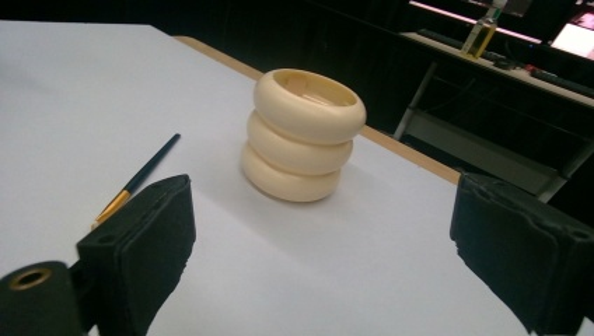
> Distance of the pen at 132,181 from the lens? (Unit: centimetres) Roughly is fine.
I'd estimate 25 centimetres.
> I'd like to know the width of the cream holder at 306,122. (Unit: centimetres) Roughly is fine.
About 10 centimetres, judging by the image.
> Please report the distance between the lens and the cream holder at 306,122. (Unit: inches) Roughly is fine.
That's 9 inches.
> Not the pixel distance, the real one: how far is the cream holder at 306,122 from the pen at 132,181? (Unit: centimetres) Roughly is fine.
Roughly 15 centimetres.
